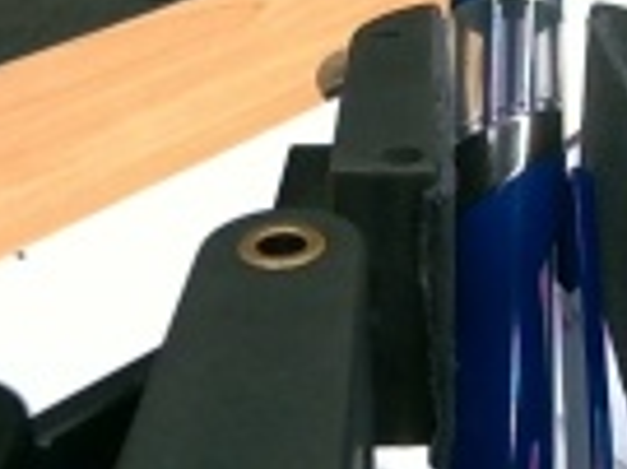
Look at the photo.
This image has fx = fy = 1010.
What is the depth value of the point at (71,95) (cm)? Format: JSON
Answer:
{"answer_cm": 35.3}
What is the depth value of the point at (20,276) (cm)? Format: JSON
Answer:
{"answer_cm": 27.0}
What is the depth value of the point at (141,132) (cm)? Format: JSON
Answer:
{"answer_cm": 34.3}
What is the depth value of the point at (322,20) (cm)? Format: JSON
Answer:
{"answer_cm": 39.8}
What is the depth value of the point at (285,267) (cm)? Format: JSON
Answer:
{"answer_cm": 7.3}
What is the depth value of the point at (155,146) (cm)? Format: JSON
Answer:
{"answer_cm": 33.8}
